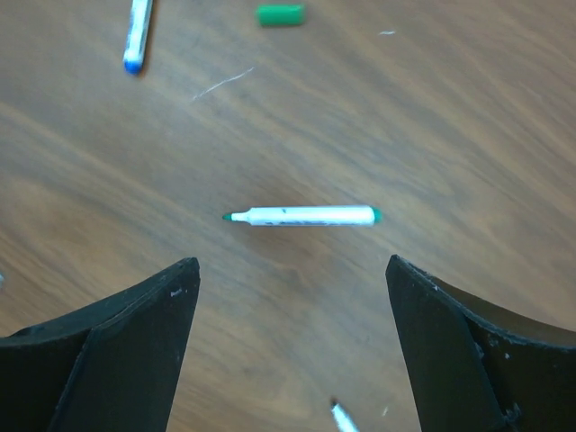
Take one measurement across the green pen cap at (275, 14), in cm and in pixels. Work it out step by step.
Real size ≈ 3.3 cm
Edge pixels: (256, 15), (304, 14)
Size in the image = √((304 − 256)² + (15 − 14)²) = 48 px
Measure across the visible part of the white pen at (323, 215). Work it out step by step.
Real size ≈ 11.4 cm
Edge pixels: (222, 217), (381, 215)
Size in the image = √((381 − 222)² + (217 − 215)²) = 159 px
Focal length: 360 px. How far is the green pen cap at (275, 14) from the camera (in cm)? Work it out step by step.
Depth = focal length × real size ÷ size in the image = 360 × 3.3 ÷ 48 = 24.8 cm
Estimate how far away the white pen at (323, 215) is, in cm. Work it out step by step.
Depth = focal length × real size ÷ size in the image = 360 × 11.4 ÷ 159 = 25.8 cm
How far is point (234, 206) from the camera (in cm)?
25.7
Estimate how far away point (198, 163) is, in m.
0.254
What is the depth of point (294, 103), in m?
0.250
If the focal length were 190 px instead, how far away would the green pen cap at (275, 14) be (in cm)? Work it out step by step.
Depth = focal length × real size ÷ size in the image = 190 × 3.3 ÷ 48 = 13.1 cm
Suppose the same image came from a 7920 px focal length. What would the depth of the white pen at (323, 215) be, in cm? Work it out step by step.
Depth = focal length × real size ÷ size in the image = 7920 × 11.4 ÷ 159 = 567.8 cm
